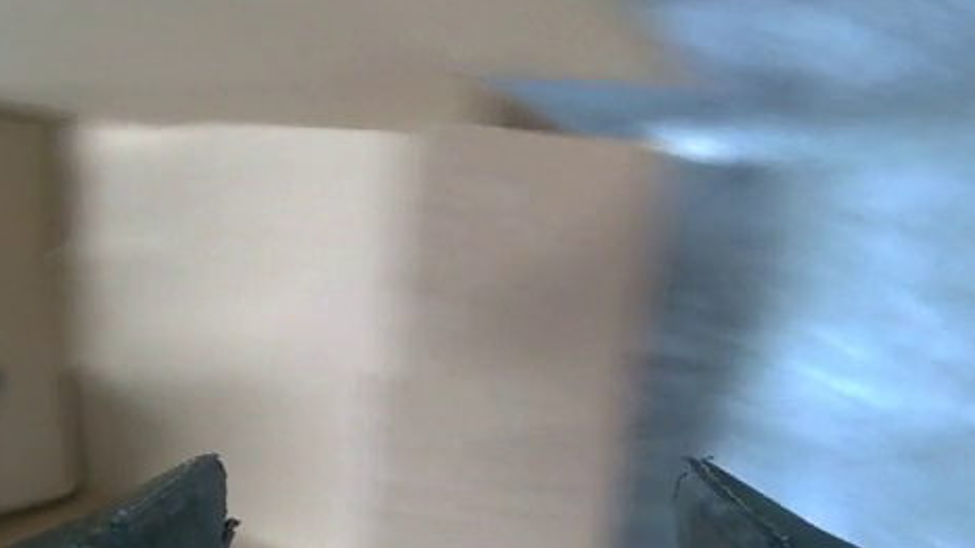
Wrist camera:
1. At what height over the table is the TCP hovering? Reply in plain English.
The tool tip's height over the table is 0.122 m.
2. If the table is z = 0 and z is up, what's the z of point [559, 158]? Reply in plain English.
Relative to the table, the height of point [559, 158] is 0.061 m.
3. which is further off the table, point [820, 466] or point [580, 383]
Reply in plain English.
Of point [820, 466] and point [580, 383], point [580, 383] is higher.
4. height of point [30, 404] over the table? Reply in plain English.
Relative to the table, the height of point [30, 404] is 0.023 m.
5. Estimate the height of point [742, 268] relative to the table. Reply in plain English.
Point [742, 268] is 0.000 m above the table.
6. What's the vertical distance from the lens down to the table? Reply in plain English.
The camera is 0.245 m above the table.
